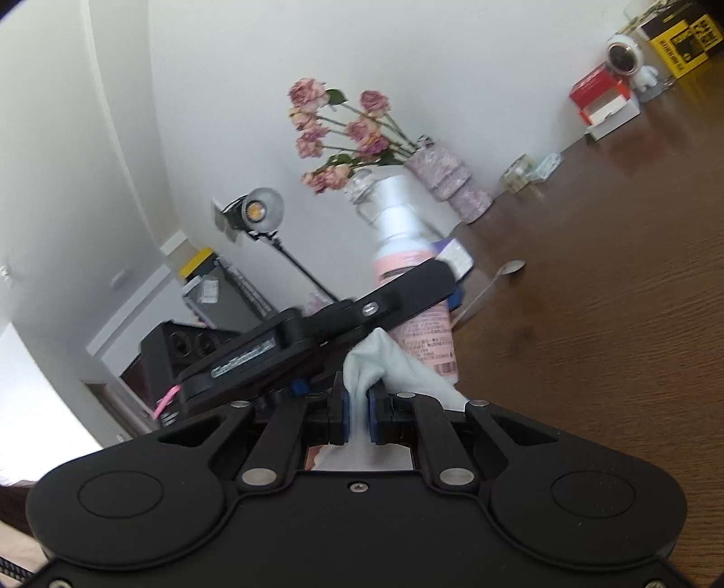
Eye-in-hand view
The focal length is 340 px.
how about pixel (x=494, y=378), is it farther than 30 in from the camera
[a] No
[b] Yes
[a]
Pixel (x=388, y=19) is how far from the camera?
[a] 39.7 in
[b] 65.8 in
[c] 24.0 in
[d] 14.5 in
[c]
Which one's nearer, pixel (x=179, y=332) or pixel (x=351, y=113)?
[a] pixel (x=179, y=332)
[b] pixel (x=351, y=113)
[a]
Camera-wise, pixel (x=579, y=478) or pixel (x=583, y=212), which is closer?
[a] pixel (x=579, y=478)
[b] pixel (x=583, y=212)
[a]
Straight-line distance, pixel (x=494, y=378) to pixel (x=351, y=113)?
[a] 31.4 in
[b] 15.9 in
[a]
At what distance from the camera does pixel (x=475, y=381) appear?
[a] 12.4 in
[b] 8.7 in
[a]
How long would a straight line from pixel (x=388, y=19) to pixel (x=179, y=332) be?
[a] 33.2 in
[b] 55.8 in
[a]
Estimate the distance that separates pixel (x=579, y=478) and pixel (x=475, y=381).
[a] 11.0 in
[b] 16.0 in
[a]
